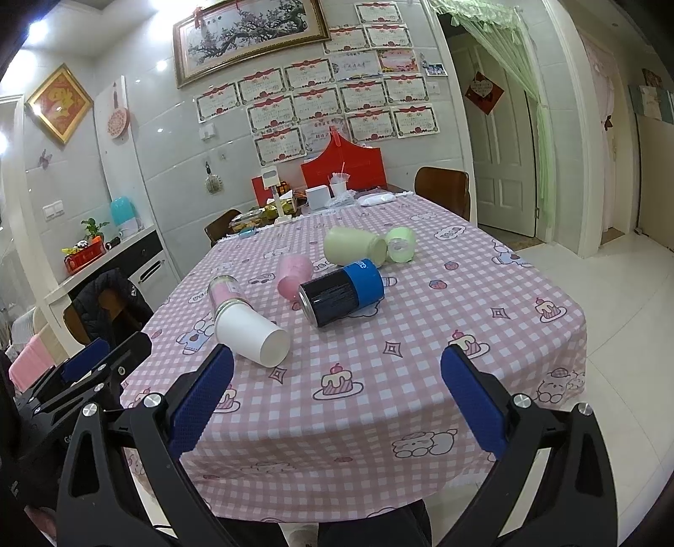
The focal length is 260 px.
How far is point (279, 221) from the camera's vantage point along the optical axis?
1.03 metres

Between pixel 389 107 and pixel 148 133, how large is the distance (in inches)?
61.23

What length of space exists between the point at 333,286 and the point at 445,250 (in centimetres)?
27.5

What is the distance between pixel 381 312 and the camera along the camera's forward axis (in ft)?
1.23

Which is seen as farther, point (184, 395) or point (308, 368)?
point (308, 368)

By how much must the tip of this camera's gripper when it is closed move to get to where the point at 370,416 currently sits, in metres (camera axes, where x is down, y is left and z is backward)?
(0.102, -0.032, -0.095)

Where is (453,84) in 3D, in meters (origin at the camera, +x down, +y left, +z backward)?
(-1.217, -0.750, -1.214)

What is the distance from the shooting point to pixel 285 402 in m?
0.26

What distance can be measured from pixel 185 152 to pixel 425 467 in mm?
1792

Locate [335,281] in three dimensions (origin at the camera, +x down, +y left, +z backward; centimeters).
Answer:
(1.1, 0.0, -35.5)

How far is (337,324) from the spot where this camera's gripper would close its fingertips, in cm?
24.3

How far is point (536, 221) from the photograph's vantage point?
5.981 feet

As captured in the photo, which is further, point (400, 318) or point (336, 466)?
point (400, 318)

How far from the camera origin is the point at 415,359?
0.908 feet

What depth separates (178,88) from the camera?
1.10 metres

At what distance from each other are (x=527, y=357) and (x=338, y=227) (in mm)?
400

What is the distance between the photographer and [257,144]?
4.379 feet

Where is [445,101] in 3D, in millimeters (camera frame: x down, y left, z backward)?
(-1088, -692, -1270)

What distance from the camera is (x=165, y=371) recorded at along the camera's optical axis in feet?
1.10

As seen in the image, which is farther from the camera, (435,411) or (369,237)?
(369,237)

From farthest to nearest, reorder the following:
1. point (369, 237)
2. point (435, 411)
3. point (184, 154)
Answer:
point (184, 154) > point (369, 237) > point (435, 411)

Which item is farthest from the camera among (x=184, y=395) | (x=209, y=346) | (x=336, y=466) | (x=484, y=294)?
(x=209, y=346)

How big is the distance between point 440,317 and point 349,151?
3.630 ft

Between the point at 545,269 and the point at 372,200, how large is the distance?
1.53 metres

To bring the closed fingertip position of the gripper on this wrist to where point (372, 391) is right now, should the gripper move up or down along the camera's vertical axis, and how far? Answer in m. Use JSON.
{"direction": "down", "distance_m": 0.087}

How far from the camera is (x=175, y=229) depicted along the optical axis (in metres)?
1.50

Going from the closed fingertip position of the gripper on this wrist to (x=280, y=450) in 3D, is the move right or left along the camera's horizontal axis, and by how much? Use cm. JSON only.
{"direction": "left", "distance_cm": 6.2}
